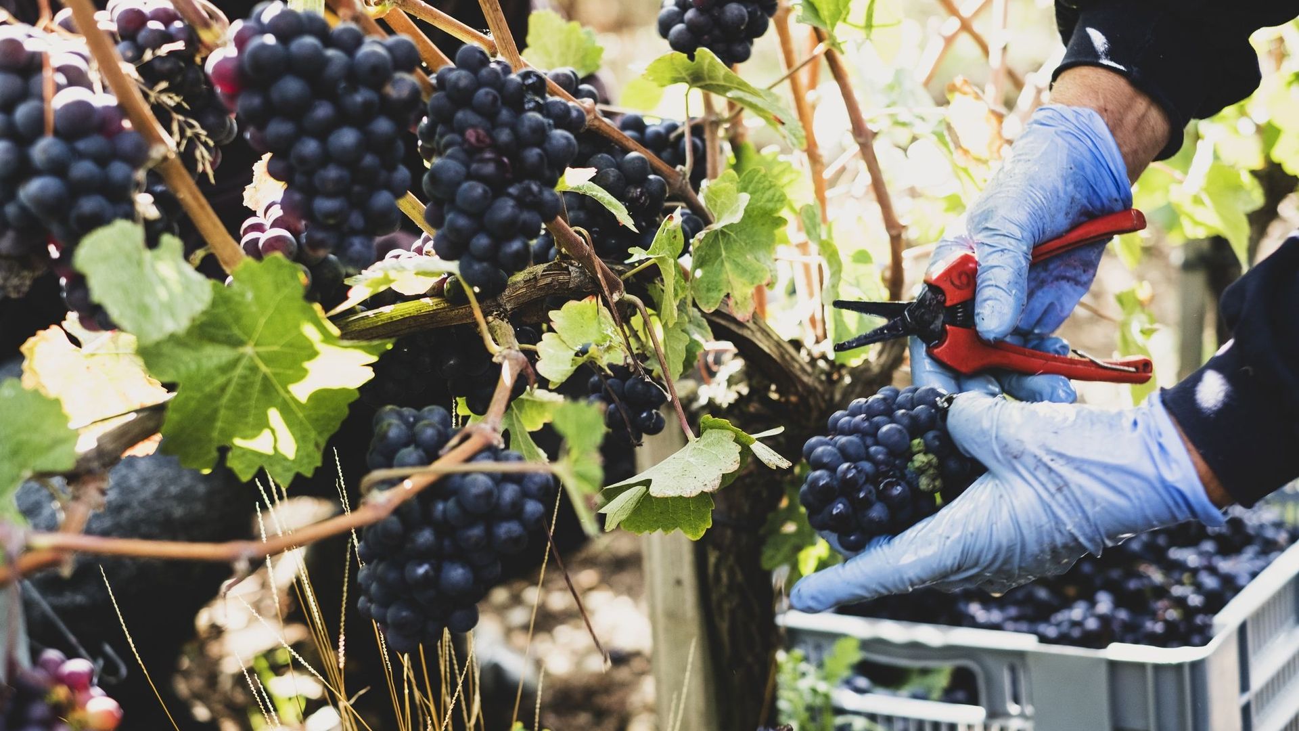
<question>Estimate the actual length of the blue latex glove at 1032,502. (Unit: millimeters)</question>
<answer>254 millimetres</answer>
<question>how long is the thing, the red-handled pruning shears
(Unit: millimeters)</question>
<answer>212 millimetres</answer>
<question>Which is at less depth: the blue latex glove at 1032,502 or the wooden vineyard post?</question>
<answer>the blue latex glove</answer>
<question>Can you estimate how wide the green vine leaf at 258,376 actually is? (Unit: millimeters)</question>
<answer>98 millimetres</answer>
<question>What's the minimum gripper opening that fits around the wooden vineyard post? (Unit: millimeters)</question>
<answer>46 millimetres</answer>
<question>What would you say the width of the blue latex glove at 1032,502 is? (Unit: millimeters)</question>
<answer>114 millimetres</answer>
